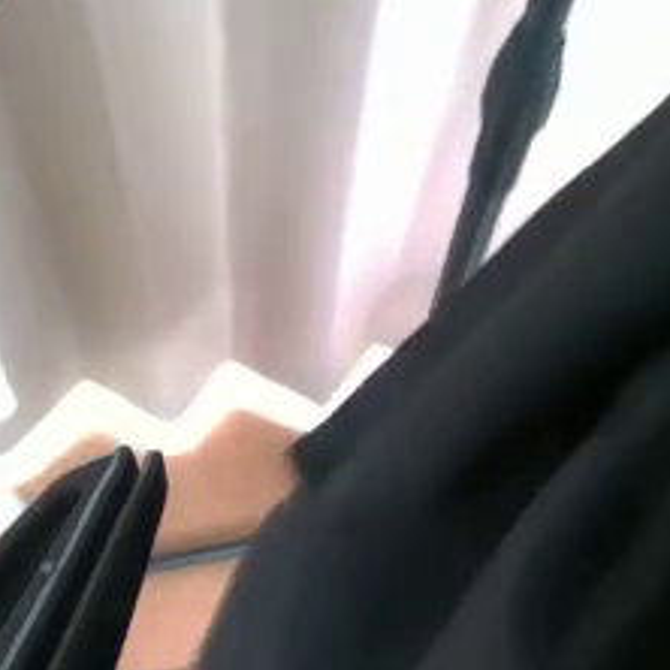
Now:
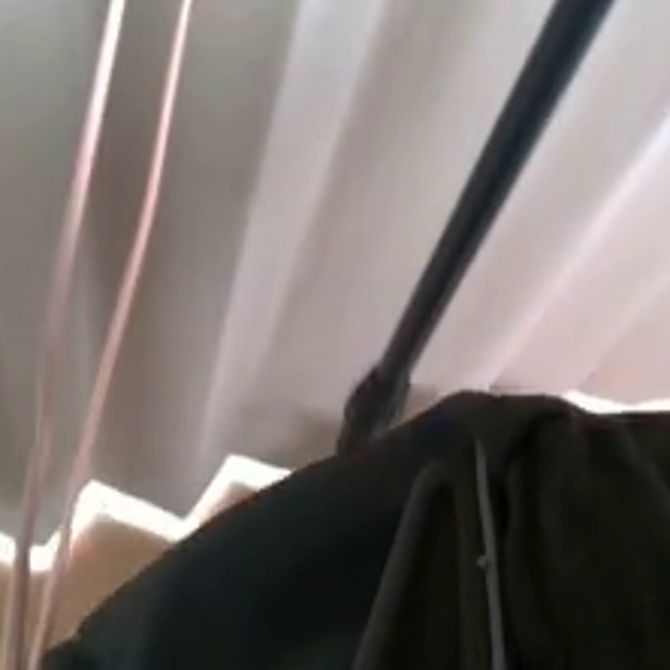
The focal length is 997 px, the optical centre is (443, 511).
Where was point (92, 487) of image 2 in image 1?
[229, 366]
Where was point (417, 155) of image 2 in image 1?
out of view
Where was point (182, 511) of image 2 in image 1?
[321, 398]
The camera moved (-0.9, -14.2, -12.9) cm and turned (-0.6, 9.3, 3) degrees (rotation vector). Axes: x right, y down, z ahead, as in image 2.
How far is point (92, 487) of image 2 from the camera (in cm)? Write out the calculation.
Match in image 1: (229, 366)
Lens distortion: small
With the camera's turn undone = (229, 366) rotated by (0.6, -9.3, -3) degrees = (43, 364)
Disparity in y = 364 - 487 = -123 px
Pixels from centre = 364 - 511 = -147 px
Depth = (focal length × move down - pixels from centre × move ahead) / disparity = (997 × (-14.2) - (-147) × (-12.9)) / (-123) = (-14157.4 - 1896.3) / (-123) = -16053.7 / (-123) = 130.5 cm
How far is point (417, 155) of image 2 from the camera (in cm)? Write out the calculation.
Match in image 1: out of view, so can't triangulate
Estimated depth ≈ 85.7 cm
